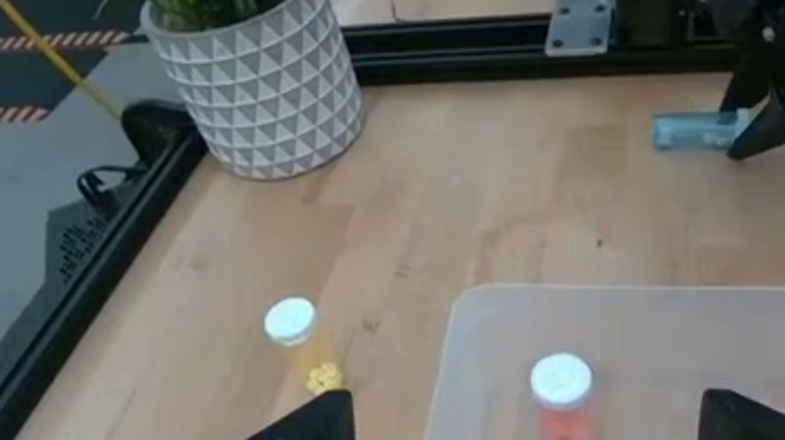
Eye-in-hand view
Which side of the image has the potted plant in it, right or left?
left
To push the potted plant away from the pink-orange medicine bottle at (559,375), which side of the potted plant does my hand go on, right or left, from the camera's view?
right
If both were identical tools, which would look smaller to this wrist camera, the potted plant or the pink-orange medicine bottle at (559,375)?
the potted plant
With two side-by-side cameras at this spot, which would have the bigger pixel offset between views: the pink-orange medicine bottle at (559,375) or the potted plant?
the pink-orange medicine bottle
